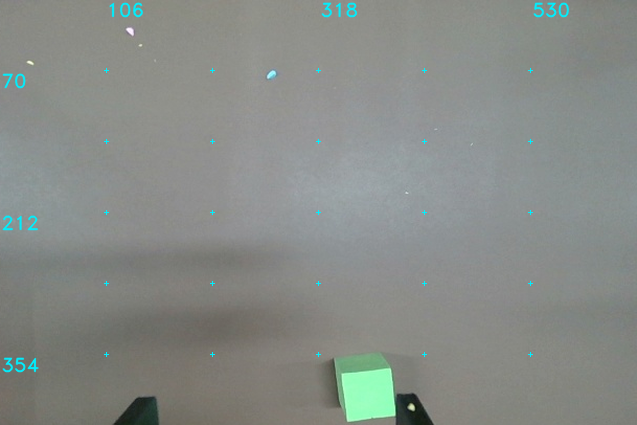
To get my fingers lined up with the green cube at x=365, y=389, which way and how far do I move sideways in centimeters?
8.5 to the right
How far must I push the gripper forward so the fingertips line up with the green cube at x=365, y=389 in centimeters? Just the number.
29.5
